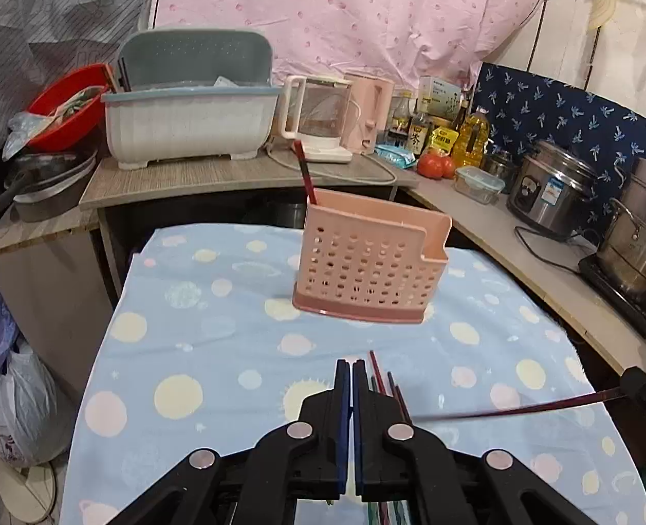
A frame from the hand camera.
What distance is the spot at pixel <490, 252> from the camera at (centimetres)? 61.9 cm
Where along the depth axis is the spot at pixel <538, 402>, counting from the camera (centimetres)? 31.8 cm
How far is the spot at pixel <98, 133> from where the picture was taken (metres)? 0.599 m
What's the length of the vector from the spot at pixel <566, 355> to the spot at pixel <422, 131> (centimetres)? 91.7 cm
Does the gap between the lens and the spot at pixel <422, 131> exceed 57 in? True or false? False
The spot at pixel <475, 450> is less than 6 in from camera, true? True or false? False
